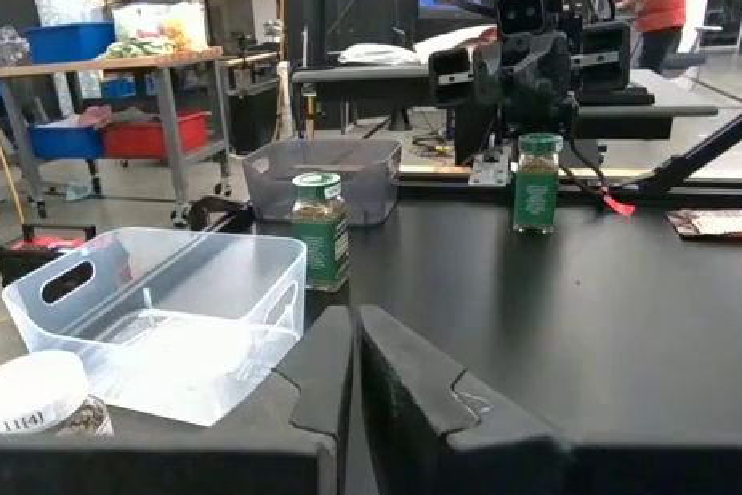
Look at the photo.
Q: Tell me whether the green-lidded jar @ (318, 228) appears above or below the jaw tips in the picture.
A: Above
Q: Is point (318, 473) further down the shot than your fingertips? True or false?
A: True
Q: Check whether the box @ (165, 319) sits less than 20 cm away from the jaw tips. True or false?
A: False
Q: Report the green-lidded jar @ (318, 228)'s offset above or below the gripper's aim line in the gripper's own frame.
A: 10.2 cm down
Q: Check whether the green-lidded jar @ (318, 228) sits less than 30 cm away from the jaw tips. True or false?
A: False
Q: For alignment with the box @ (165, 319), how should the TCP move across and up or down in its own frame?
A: 13.9 cm left; 17.8 cm down
